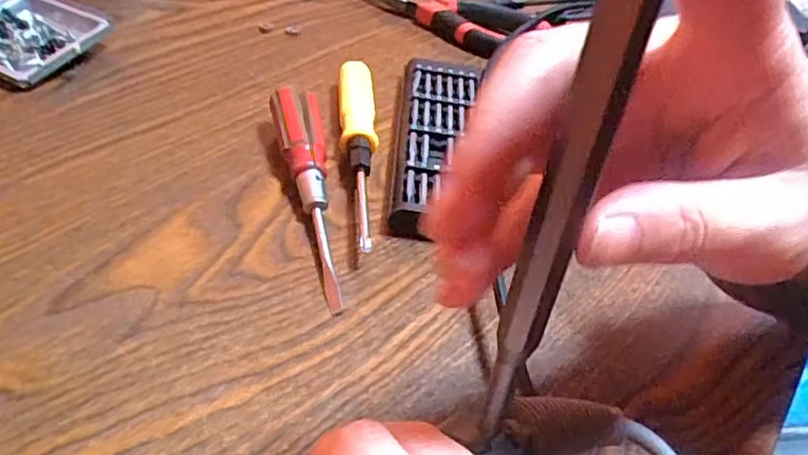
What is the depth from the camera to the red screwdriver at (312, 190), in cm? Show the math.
Edge pixels: (277, 89), (342, 310)
Actual span across the view ≈ 11.1 cm
Span in pixels = √((342 - 277)² + (310 - 89)²) = 230 px
Focal length ≈ 640 px
Depth = focal length · actual span / span in pixels = 640 · 11.1 / 230 = 30.9 cm
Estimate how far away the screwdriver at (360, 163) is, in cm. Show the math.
Edge pixels: (355, 60), (364, 253)
Actual span across the view ≈ 10.4 cm
Span in pixels = √((364 - 355)² + (253 - 60)²) = 193 px
Depth = focal length · actual span / span in pixels = 640 · 10.4 / 193 = 34.5 cm
